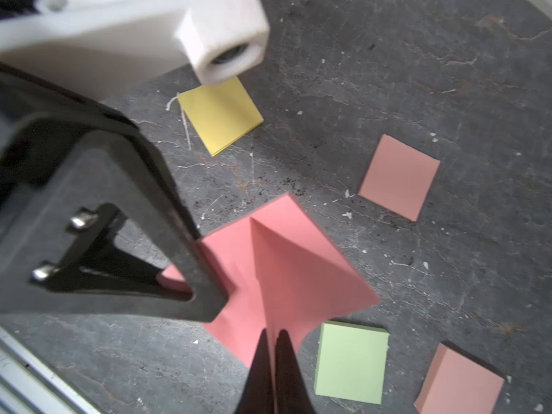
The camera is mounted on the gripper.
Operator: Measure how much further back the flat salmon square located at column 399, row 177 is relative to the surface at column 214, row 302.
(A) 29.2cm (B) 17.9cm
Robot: (B) 17.9cm
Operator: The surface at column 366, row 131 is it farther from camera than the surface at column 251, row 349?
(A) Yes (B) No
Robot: (A) Yes
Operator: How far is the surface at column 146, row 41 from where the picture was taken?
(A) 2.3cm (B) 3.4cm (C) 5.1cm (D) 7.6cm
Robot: (D) 7.6cm
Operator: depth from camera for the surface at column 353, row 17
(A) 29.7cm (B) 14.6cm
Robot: (A) 29.7cm
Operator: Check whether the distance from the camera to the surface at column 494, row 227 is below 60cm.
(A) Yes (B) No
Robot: (A) Yes
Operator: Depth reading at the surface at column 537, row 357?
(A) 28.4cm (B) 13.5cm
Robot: (A) 28.4cm
